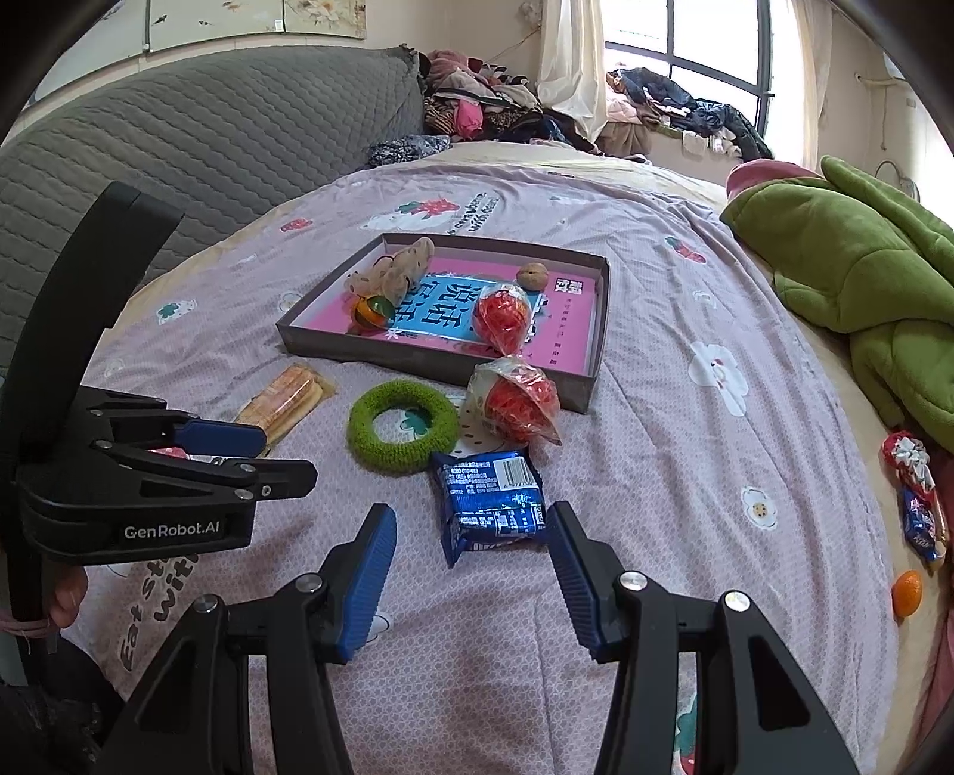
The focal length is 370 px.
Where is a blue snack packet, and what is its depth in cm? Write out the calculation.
Position in the image: (492, 493)
Edges: (483, 453), (497, 546)
Span in pixels = sqrt((497 - 483)**2 + (546 - 453)**2) = 94 px
True span ~ 5.4 cm
Distance = focal length * true span / span in pixels = 370 * 5.4 / 94 = 21.3 cm
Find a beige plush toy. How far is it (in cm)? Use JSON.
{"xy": [395, 275], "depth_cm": 34.8}
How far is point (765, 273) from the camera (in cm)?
45.9
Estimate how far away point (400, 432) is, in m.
0.252
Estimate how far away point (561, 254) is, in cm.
40.2
